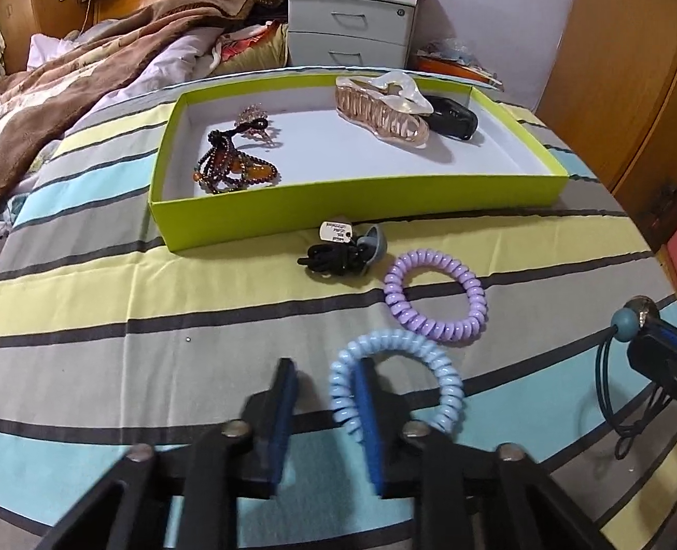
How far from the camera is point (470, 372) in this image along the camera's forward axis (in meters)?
0.132

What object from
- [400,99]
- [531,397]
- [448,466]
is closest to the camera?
[448,466]

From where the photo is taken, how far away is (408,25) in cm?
71.9

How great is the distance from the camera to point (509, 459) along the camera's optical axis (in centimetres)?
6.1

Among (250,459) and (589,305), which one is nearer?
(250,459)

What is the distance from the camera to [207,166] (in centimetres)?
18.6

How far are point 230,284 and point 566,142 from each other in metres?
1.172

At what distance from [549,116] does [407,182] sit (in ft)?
4.312

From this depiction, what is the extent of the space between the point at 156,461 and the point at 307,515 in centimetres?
6.2

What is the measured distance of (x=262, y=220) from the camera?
0.503 feet

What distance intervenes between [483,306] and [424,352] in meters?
0.042

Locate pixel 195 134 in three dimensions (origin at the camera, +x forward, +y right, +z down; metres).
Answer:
(0.219, -0.113, -0.114)

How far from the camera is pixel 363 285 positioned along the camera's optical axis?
0.503 ft

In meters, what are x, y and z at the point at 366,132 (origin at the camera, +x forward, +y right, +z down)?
(0.234, 0.023, -0.112)

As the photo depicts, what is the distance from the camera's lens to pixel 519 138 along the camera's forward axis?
23.0 cm

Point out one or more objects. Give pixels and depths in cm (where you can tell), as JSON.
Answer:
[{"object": "nightstand", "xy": [350, 28], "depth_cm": 76.2}, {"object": "light blue coil hair tie", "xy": [399, 380]}, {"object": "black band", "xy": [336, 258]}, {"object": "green tray", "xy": [355, 204], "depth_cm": 16.1}, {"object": "wardrobe", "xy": [640, 59]}, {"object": "brown blanket", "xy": [44, 100]}]

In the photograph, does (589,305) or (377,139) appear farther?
(377,139)

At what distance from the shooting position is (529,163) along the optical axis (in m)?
0.227
